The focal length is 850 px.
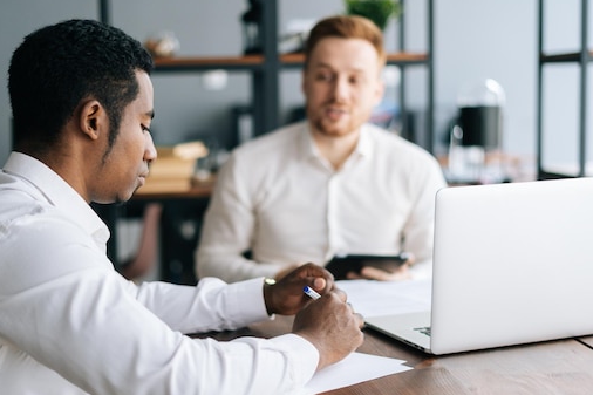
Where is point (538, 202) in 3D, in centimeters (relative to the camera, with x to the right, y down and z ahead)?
(38, 1, 132)

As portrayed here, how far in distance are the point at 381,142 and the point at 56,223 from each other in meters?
1.66

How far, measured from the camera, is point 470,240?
50.5 inches

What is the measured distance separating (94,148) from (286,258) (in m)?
1.37

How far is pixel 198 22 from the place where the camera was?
7.01 meters

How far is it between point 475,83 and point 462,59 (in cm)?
24

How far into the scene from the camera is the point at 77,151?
47.7 inches

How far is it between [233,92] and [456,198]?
19.4 ft

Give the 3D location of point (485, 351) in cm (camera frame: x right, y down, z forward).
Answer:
(30, 25, 137)

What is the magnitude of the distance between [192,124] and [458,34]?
7.95 ft

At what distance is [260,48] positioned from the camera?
10.4 ft

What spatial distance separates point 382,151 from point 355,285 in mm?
849

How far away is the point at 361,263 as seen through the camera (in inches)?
75.7

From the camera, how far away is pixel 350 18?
2617mm

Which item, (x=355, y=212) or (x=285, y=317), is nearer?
(x=285, y=317)

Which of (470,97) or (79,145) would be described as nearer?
(79,145)

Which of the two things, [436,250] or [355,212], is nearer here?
[436,250]

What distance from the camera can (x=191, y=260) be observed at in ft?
16.8

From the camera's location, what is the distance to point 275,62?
10.1 ft

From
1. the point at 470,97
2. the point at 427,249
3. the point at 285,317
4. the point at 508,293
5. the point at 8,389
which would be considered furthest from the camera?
the point at 470,97

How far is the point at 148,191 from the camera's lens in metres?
3.11

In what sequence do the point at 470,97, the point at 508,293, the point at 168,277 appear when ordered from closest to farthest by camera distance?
the point at 508,293, the point at 168,277, the point at 470,97

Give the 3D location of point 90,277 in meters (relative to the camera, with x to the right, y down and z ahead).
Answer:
(-0.25, 0.10, 1.04)
